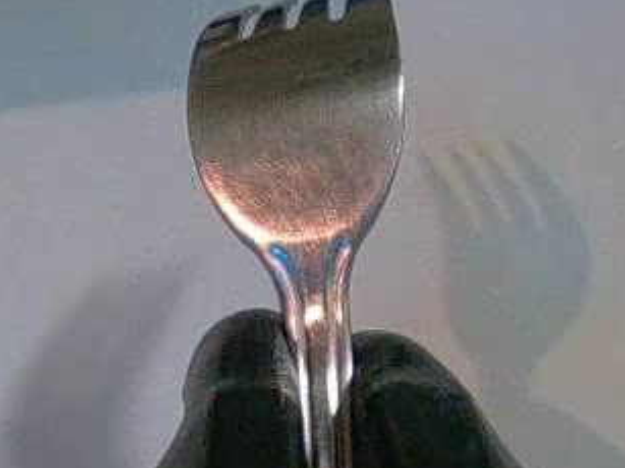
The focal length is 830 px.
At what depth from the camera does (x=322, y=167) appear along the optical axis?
10.6 cm

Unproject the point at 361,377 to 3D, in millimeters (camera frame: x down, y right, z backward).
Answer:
(16, 5, -90)

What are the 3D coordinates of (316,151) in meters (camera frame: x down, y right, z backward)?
(-0.010, 0.000, -0.107)

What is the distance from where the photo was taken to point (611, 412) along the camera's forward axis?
0.459 feet

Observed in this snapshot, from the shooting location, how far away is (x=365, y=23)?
4.60 inches

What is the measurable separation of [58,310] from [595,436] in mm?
110

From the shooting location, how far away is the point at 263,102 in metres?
0.110

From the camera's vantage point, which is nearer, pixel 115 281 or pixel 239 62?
pixel 239 62

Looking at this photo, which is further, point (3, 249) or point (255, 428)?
point (3, 249)

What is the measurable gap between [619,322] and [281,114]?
0.269 feet

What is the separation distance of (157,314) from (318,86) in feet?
0.254

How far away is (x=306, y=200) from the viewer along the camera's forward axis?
10.5 centimetres

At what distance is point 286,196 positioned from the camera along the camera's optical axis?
105mm

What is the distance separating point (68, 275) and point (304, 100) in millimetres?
96

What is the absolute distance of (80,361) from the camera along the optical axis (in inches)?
6.38

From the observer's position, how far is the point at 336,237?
0.103 metres

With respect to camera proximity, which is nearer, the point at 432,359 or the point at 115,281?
the point at 432,359
